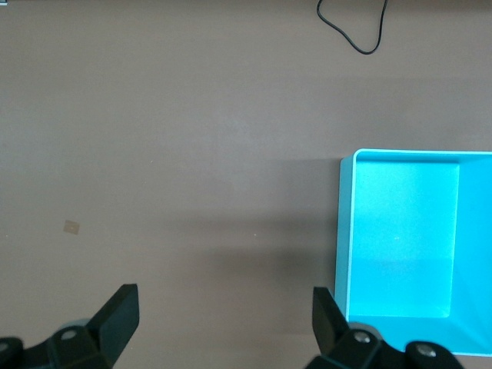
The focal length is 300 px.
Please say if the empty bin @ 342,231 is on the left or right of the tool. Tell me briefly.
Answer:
Right for the empty bin @ 342,231.
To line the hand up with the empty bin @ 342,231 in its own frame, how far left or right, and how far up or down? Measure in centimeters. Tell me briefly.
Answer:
It's 17.8 cm to the right and 6.1 cm down.
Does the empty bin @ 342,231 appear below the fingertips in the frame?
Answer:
No.
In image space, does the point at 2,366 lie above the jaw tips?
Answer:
No.
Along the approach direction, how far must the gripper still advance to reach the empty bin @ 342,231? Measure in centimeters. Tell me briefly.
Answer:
34.7 cm from the fingertips.
